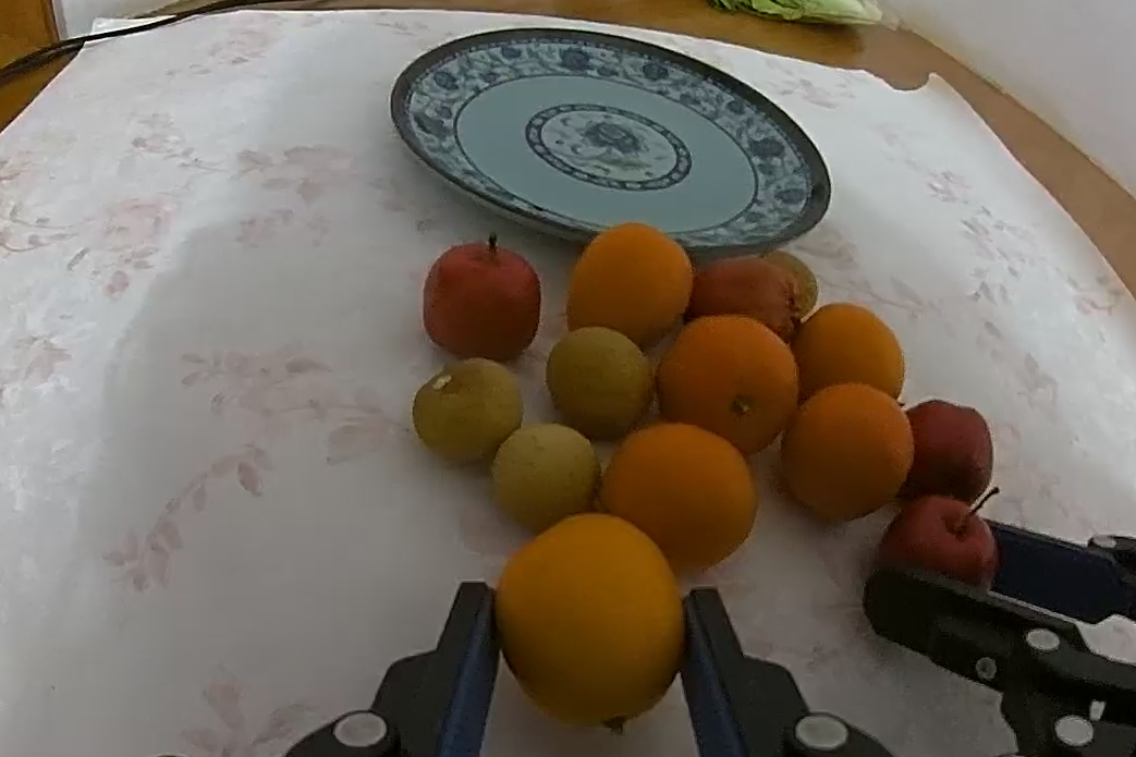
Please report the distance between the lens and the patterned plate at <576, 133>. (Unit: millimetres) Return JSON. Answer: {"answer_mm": 253}
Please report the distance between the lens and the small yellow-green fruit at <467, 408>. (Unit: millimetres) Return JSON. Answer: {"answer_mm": 145}
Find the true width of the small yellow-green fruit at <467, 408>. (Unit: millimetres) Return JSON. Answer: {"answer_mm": 25}
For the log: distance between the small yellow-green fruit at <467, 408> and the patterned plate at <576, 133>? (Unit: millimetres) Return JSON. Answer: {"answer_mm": 160}
